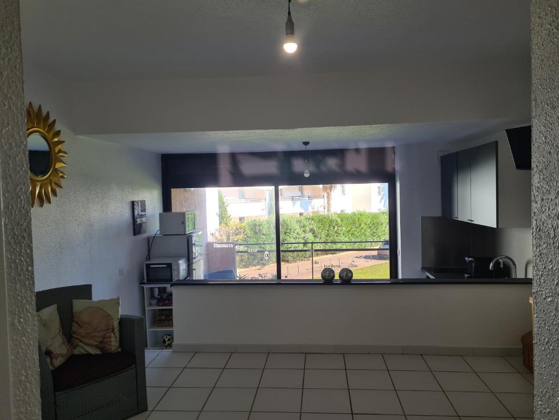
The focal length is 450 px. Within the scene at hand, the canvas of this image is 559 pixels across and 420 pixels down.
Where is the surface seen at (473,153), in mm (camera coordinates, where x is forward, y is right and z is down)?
(4648, 2018, -582)

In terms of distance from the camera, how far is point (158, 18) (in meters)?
2.77

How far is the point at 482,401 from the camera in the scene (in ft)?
10.8

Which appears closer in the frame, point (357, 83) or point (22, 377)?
point (22, 377)

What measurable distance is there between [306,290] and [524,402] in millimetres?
1977

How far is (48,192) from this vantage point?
379 centimetres

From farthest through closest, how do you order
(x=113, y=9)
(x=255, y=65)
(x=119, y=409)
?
(x=255, y=65)
(x=119, y=409)
(x=113, y=9)

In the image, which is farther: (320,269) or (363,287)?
(320,269)

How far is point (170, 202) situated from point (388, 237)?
3.27 metres

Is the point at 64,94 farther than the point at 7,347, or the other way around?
the point at 64,94

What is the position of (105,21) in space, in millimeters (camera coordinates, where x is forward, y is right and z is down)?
(2811, -1093, -1183)

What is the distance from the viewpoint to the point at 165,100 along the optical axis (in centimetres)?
428

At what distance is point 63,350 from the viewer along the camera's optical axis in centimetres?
315

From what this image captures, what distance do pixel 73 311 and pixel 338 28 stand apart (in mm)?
2857

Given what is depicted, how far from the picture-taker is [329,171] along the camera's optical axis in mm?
6520

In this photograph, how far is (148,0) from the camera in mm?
2516

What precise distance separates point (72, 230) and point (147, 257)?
178 centimetres

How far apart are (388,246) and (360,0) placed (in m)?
4.45

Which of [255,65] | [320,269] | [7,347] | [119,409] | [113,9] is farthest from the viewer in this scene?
[320,269]

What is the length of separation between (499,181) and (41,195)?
3.98 metres

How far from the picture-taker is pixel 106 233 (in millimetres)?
4801

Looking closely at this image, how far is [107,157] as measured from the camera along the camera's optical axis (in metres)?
4.89

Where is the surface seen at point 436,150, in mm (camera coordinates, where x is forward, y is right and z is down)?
(6020, 2121, -805)
